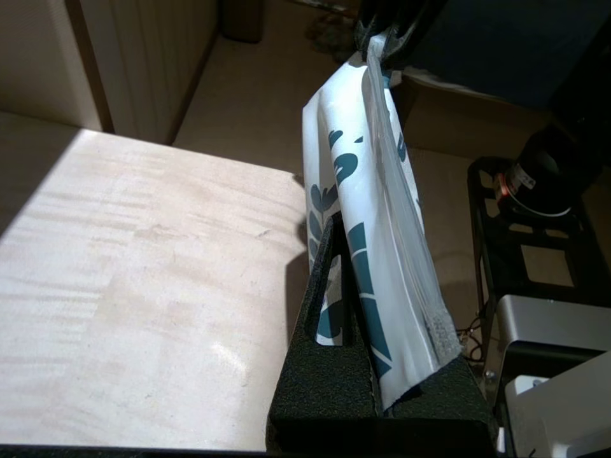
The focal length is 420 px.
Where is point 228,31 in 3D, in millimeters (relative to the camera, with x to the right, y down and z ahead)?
(-343, -897, 1900)

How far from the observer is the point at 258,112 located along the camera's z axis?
171.2 centimetres

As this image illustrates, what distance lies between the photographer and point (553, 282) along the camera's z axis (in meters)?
0.452

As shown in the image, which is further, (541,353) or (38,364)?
(541,353)

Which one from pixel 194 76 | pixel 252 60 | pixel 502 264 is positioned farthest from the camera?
pixel 252 60

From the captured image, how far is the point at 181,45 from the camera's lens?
1507 mm

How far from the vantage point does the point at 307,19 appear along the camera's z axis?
7.202 ft

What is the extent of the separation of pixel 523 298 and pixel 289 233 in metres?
0.277

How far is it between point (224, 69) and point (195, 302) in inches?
68.99

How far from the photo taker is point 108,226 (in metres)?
0.302

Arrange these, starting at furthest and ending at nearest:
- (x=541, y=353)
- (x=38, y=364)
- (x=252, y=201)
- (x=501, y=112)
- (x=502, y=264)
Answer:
1. (x=501, y=112)
2. (x=502, y=264)
3. (x=541, y=353)
4. (x=252, y=201)
5. (x=38, y=364)

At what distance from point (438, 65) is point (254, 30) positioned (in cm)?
94.8

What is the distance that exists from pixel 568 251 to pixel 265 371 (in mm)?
408

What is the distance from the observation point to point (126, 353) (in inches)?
9.85

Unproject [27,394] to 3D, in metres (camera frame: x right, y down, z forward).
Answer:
(-0.152, 0.091, 0.230)

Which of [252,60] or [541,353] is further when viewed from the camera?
[252,60]

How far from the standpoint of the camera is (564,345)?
0.399 metres

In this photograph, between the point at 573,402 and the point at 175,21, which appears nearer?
the point at 573,402

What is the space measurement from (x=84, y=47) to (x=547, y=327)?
48.2cm

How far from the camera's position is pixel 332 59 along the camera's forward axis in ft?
6.604

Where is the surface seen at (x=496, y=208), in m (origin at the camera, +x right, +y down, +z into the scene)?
(0.244, -0.026, 0.513)

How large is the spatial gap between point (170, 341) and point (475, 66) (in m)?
1.395

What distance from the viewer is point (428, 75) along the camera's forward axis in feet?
4.493
